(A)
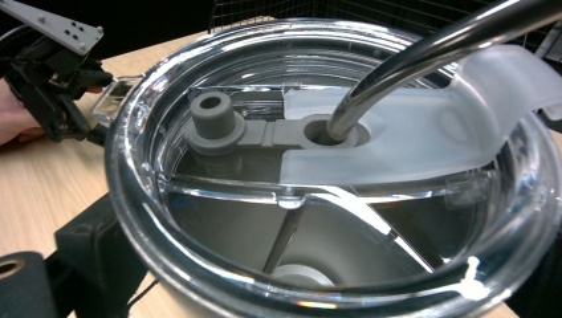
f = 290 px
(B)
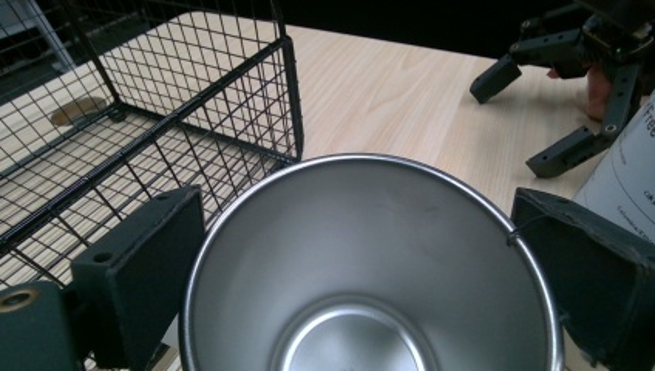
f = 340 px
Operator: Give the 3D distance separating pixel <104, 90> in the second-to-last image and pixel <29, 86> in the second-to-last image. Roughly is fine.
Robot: 9 centimeters.
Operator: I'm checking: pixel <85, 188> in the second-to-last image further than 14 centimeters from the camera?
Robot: Yes.
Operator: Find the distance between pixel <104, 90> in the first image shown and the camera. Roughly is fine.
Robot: 37 centimeters.
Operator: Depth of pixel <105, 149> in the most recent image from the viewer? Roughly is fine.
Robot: 28 centimeters.
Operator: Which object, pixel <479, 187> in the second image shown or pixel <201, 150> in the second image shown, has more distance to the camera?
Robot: Pixel <201, 150> in the second image shown.
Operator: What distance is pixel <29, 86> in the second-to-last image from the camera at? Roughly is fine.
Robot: 28 centimeters.
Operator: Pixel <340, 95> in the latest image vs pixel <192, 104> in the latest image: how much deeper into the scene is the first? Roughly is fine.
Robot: 19 centimeters.
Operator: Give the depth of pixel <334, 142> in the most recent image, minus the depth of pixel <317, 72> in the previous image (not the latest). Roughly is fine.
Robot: 14 centimeters.
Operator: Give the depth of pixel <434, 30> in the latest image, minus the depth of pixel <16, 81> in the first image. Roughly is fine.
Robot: 47 centimeters.
